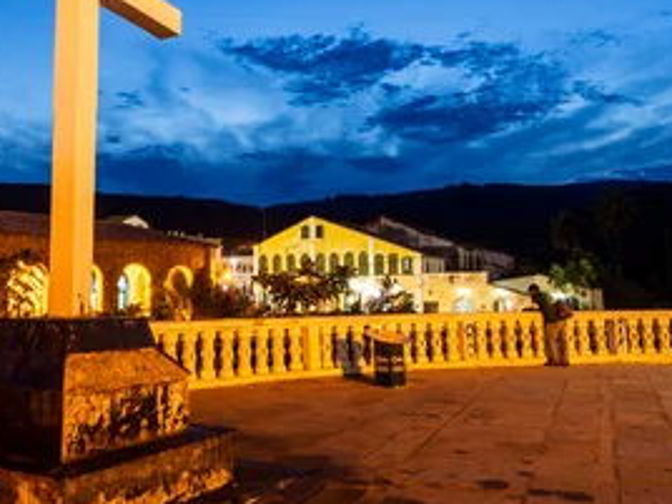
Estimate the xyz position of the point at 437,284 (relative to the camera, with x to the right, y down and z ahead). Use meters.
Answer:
(5.38, 1.71, 42.94)

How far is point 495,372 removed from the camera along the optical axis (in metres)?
12.6

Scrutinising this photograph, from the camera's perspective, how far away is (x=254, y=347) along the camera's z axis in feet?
35.9

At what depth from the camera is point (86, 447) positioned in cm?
374

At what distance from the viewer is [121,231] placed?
103ft

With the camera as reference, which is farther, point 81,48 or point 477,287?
point 477,287

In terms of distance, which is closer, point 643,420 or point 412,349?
point 643,420

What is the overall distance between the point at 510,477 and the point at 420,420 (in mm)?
2334

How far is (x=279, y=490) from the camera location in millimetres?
4634

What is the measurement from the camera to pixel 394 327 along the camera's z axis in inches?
483

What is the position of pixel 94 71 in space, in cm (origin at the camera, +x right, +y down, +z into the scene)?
(-155, -116, 449)

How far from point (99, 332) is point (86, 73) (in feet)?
5.39

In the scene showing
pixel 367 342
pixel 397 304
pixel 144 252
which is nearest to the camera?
pixel 367 342

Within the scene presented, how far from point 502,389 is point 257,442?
15.7ft

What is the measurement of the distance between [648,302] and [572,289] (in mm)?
14002

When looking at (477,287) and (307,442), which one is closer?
(307,442)

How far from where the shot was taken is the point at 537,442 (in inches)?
259

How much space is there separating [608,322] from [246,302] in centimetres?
704

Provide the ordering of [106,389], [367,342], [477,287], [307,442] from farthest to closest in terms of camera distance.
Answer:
1. [477,287]
2. [367,342]
3. [307,442]
4. [106,389]

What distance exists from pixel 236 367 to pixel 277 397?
1.64 metres

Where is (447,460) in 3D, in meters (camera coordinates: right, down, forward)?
(0.77, 1.51, 5.79)

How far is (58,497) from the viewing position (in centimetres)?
333

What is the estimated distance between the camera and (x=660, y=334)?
15092mm
